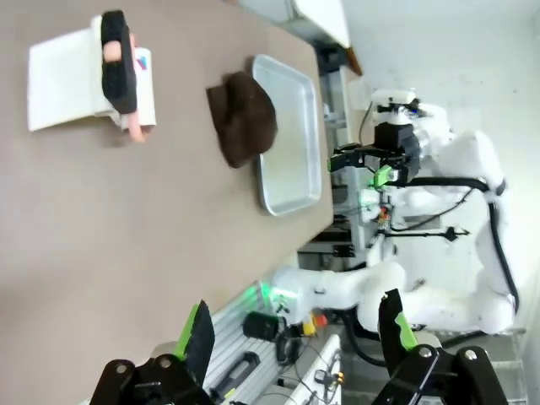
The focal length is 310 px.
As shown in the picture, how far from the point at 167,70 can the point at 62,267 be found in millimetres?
322

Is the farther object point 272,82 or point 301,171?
point 301,171

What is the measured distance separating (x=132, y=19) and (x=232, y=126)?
25.5cm

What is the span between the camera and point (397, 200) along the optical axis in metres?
1.883

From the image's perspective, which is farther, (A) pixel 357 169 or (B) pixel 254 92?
(A) pixel 357 169

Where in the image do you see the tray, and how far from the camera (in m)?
(291,144), 0.768 m

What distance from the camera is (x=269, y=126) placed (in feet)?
1.814

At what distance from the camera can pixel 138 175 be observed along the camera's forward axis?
0.392 metres

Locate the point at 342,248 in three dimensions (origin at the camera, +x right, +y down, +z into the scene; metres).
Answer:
(0.499, 0.284, 2.047)

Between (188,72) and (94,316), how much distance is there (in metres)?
0.398

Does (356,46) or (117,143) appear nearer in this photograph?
(117,143)

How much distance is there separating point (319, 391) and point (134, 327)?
0.883 meters

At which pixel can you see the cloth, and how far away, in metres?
[243, 118], 0.528 metres

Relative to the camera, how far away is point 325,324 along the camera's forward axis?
106.5 centimetres

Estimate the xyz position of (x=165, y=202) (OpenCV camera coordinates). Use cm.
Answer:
(-15.4, -0.7, 43.5)

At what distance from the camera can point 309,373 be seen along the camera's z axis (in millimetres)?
960

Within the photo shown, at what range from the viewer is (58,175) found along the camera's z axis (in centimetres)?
29.2

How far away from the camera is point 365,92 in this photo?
70.24 inches

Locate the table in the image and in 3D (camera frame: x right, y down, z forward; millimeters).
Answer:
[76, 219], at (-228, 15, 312)

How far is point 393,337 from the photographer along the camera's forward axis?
0.102 metres
